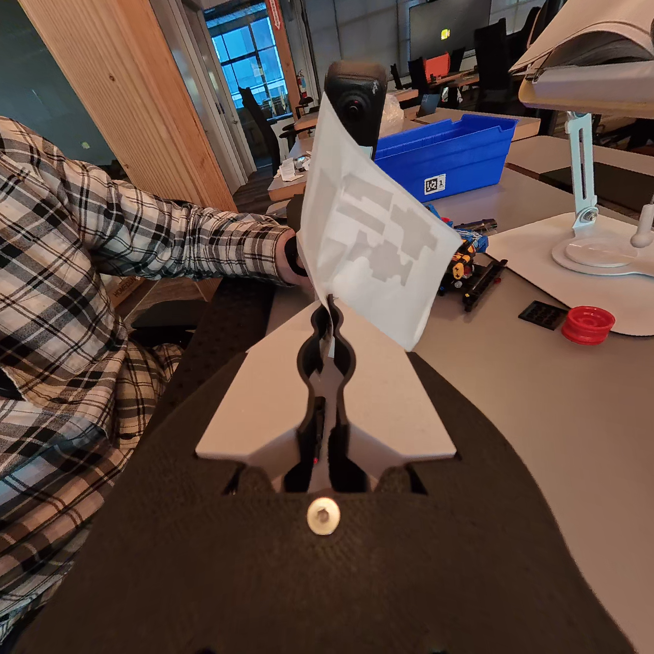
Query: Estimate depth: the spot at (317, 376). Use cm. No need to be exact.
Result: roughly 29 centimetres
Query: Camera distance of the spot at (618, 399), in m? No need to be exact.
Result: roughly 0.20 metres
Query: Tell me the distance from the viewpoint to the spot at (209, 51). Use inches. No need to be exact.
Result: roughly 173 inches
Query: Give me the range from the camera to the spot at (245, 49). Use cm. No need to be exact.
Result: roughly 477 centimetres
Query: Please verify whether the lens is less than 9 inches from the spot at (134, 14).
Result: no
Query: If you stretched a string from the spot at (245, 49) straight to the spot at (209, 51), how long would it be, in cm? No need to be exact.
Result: roughly 73 centimetres
